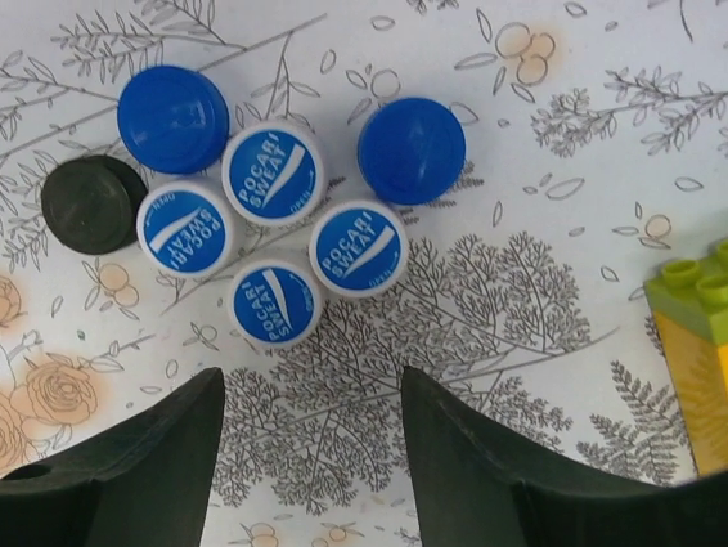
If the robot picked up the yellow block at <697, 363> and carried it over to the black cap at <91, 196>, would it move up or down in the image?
up
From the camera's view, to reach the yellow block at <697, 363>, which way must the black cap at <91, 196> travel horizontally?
right
